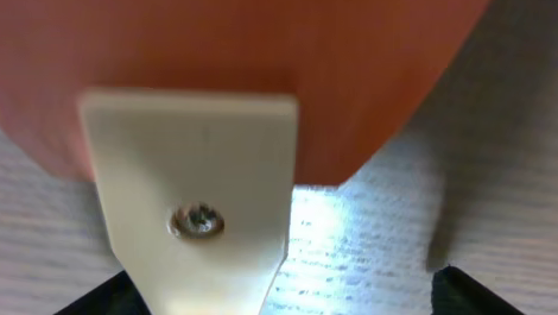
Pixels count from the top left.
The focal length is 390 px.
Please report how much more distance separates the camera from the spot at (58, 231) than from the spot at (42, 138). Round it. The spot at (58, 231) sits deeper in the scene than the spot at (42, 138), by 0.03 metres.
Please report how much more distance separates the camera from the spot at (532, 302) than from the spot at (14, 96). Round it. The spot at (532, 302) sits deeper in the scene than the spot at (14, 96), by 0.04 metres.
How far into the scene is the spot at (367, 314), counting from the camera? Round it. The spot at (367, 314) sits 0.11 metres from the camera.
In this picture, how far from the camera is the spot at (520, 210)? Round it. Along the camera's viewing axis, the spot at (520, 210) is 0.09 metres out.
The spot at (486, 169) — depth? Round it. In camera coordinates, the spot at (486, 169) has a depth of 0.08 metres.
